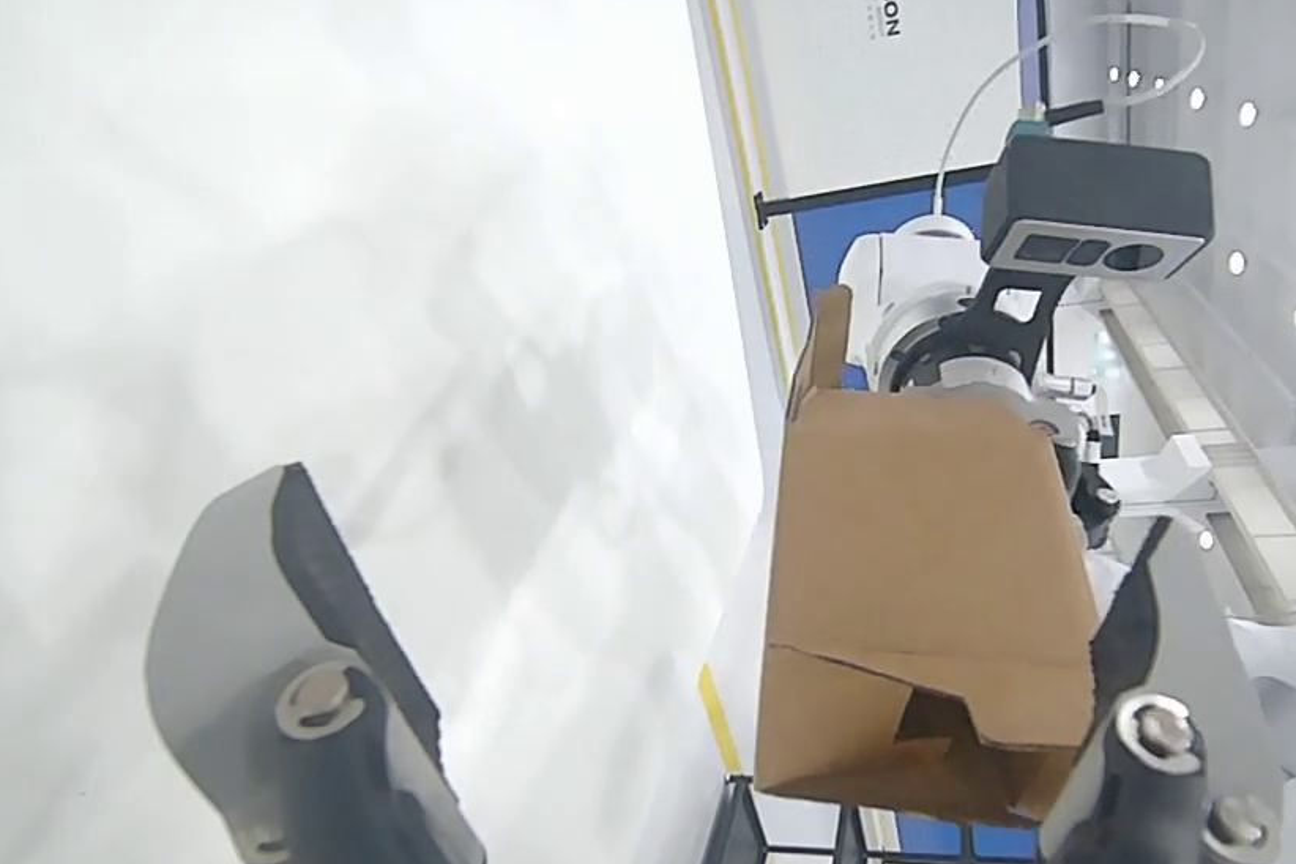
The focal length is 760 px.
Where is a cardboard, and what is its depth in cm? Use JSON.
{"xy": [926, 662], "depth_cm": 16.4}
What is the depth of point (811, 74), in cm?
281.6
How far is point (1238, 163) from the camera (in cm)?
550.6
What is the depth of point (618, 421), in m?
0.496
